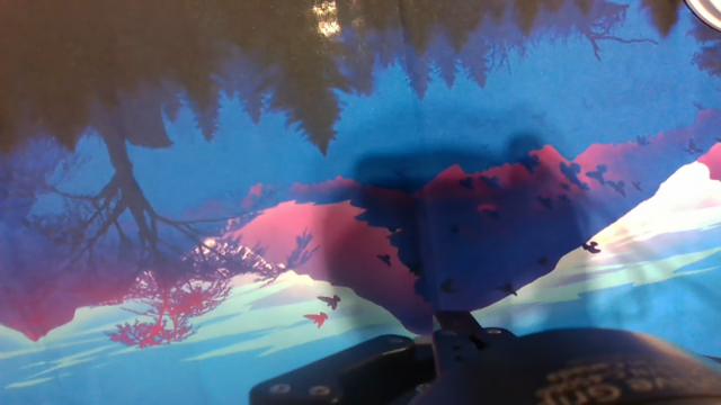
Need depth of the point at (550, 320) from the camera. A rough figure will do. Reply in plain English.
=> The point at (550, 320) appears at a camera distance of 45 cm.
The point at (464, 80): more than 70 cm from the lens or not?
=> No
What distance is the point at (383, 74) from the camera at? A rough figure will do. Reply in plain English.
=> From the lens, the point at (383, 74) is about 40 cm away.
